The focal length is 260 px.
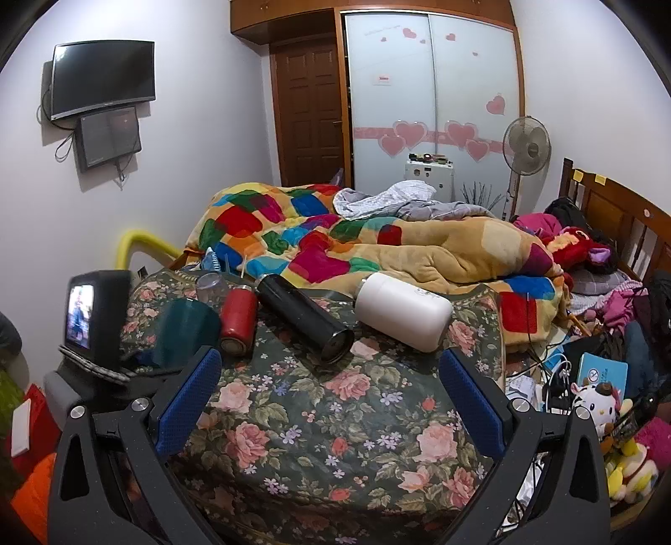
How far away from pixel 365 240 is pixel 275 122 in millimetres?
2474

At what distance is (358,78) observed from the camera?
1.662m

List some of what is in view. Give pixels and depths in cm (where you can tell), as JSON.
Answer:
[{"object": "clear upside-down glass", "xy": [210, 287]}, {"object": "green cup", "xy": [180, 331], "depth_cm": 22.1}, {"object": "floral table", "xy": [336, 419], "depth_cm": 29.1}, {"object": "white flask", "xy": [403, 310], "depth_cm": 34.2}, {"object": "patchwork quilt", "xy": [357, 247], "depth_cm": 80.7}, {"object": "black flask", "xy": [304, 317], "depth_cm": 36.5}]

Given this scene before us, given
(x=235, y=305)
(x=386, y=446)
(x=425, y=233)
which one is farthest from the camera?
(x=425, y=233)

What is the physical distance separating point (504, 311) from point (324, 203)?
87.1 cm

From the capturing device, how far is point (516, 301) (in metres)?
0.515

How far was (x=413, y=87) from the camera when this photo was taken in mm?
1595

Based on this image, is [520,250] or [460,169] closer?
[520,250]

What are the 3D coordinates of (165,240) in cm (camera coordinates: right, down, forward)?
(-106.7, -24.2, 146.5)

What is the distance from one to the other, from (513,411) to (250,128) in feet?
9.317

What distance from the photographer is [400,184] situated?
3.550 ft

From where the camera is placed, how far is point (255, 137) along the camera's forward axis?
2.394 meters

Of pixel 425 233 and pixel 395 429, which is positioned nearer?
pixel 395 429

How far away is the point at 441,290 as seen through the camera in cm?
61.0

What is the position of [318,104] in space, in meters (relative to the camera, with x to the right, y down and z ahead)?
(-0.100, -1.863, 2.348)

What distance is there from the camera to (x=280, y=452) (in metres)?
0.256

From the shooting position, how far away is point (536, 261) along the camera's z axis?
0.569 meters

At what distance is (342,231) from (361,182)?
56.88 inches
